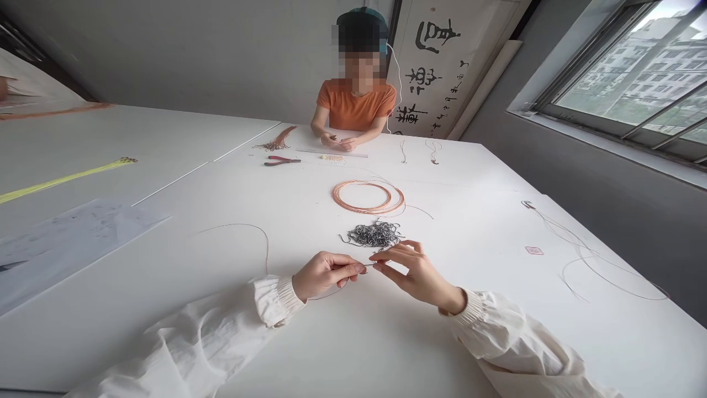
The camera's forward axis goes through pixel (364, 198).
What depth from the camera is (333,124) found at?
99.8 cm

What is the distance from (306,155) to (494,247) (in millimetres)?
730

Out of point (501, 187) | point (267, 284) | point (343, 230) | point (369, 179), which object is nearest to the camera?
point (267, 284)

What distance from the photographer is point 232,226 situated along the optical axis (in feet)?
1.310

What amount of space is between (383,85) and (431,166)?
1.807 ft

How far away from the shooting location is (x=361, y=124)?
95.3 centimetres

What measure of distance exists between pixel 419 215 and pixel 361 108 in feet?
2.544

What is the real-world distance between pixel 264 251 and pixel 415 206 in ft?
1.341

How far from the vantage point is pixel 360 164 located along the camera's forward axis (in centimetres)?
69.0

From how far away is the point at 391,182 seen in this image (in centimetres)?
60.3

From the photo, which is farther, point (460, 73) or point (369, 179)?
point (460, 73)

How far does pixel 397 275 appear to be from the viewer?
0.878 feet

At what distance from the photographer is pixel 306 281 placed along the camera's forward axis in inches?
9.94

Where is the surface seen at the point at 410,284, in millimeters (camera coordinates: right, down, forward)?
(66, 164, 251)

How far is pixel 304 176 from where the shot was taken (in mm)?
591

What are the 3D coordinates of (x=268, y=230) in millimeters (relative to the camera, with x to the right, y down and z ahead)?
(-222, 97, 403)

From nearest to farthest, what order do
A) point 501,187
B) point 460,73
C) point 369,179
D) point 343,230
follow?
1. point 343,230
2. point 369,179
3. point 501,187
4. point 460,73

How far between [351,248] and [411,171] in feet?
1.547

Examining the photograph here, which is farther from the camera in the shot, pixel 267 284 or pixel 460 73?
pixel 460 73

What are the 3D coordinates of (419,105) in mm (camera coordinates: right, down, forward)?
(497, -1111, 1576)

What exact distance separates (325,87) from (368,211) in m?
0.817

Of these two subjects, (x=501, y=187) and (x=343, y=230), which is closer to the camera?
(x=343, y=230)

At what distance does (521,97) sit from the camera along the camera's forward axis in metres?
1.077
